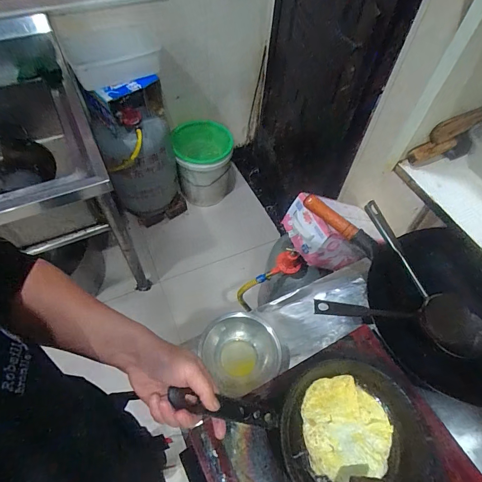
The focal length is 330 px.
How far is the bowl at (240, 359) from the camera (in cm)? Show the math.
Opposite edges: (221, 317), (260, 386)
Physical span ≈ 15.7 cm
Apparent span = sqrt((260 - 221)^2 + (386 - 317)^2) = 79 px
Distance from the camera = focal length * physical span / apparent span = 330 * 15.7 / 79 = 65.6 cm
